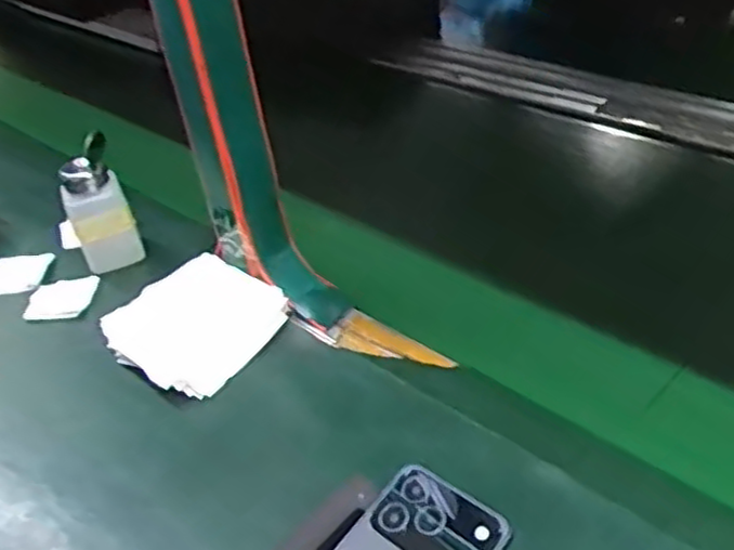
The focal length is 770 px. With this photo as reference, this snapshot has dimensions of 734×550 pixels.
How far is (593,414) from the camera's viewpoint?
55.0 cm

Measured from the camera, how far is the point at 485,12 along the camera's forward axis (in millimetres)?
1934

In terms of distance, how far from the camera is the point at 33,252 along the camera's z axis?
0.70 meters

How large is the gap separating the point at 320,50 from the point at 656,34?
0.54 m

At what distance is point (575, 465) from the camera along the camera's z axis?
1.638 ft

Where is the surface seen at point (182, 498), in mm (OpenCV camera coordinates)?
(-121, 146, 505)

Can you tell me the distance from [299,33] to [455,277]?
0.47 m

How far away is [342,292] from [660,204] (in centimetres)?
39.5

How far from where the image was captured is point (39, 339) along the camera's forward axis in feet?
2.11

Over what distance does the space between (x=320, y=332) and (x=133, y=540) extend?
0.672 ft

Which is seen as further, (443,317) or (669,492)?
(443,317)

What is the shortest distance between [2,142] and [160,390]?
38.1 centimetres

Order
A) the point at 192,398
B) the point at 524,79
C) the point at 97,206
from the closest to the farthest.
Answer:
the point at 192,398, the point at 97,206, the point at 524,79

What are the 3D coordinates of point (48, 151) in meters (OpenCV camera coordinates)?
(-0.326, -0.127, 0.787)

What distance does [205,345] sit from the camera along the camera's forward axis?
0.58 metres

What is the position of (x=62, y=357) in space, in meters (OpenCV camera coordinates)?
(-0.248, 0.067, 0.627)

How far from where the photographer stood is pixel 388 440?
1.697 feet

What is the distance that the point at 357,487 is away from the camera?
465 mm

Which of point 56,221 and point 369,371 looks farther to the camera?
point 56,221

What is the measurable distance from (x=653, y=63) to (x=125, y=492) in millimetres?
1040

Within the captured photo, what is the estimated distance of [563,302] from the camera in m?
0.90

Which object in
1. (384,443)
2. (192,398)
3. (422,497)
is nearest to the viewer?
(422,497)

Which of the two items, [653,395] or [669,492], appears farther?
[653,395]
